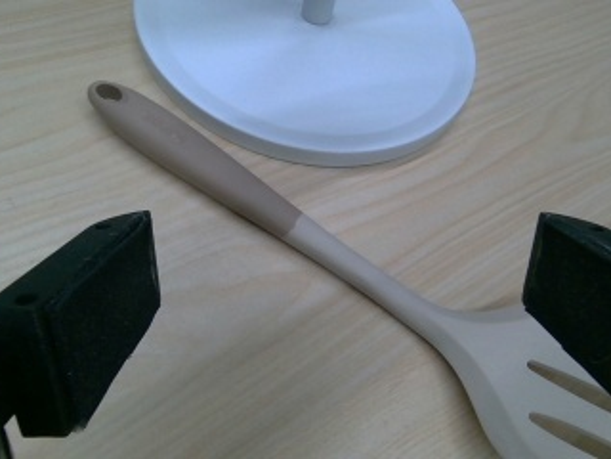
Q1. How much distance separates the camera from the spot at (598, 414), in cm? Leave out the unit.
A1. 15.1

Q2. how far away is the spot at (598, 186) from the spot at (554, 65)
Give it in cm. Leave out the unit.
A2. 10.4

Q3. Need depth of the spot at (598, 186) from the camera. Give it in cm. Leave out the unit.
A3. 24.8

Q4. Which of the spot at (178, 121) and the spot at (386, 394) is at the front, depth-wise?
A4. spot at (386, 394)

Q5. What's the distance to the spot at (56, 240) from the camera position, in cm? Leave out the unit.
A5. 17.6

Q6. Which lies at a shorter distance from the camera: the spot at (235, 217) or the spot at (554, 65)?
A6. spot at (235, 217)

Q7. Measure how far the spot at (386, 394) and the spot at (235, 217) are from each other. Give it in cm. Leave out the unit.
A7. 10.3

